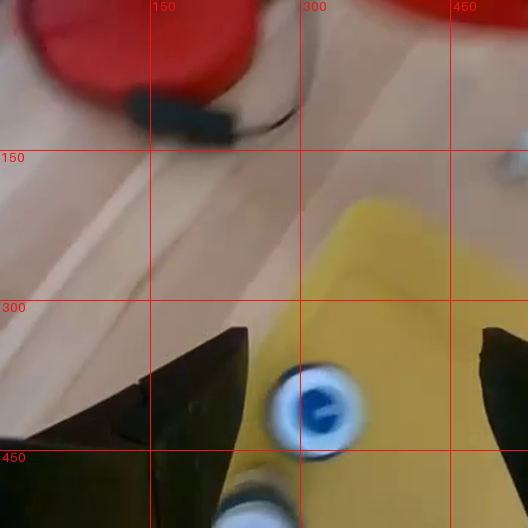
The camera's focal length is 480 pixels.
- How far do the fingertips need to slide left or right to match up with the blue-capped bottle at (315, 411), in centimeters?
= left: 0.8
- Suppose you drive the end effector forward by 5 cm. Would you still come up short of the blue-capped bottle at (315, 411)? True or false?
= False.
